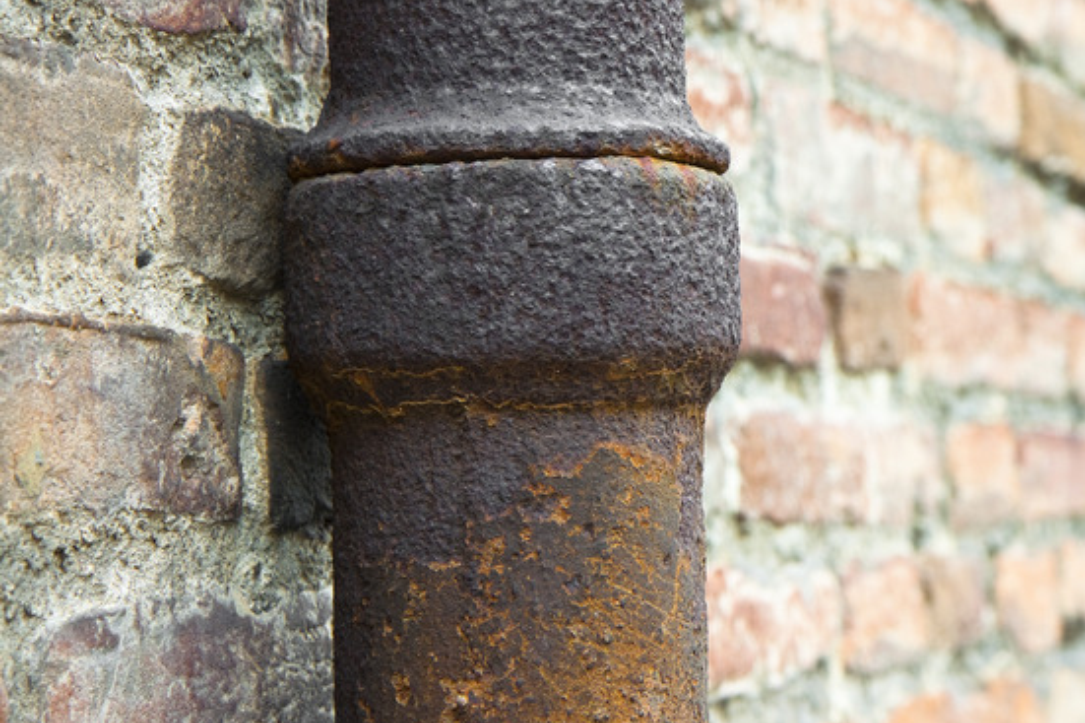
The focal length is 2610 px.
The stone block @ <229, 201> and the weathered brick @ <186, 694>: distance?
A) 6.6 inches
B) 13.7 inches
A
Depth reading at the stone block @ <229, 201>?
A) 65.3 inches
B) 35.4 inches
B
